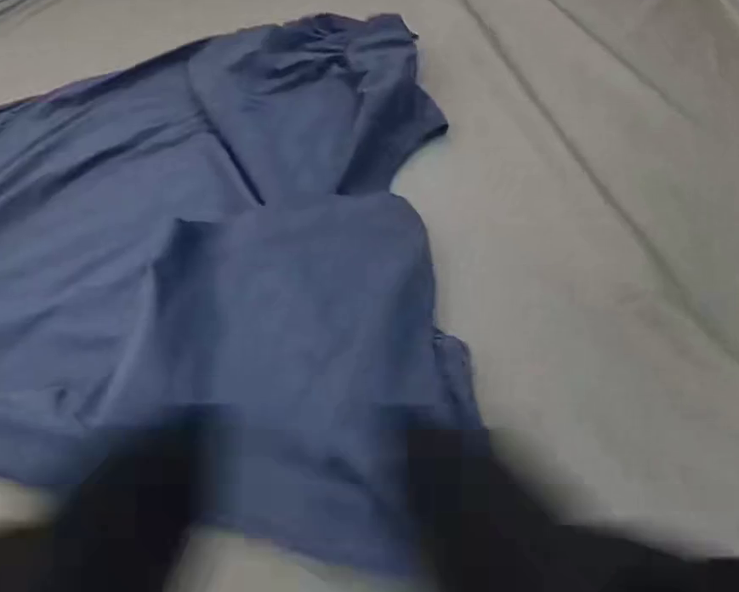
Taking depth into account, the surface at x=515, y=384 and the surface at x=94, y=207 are 325 millimeters apart.
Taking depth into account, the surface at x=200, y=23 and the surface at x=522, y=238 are 521 millimeters apart.
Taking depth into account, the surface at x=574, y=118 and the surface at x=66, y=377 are 400 millimeters apart.
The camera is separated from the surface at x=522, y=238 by 288 millimeters.
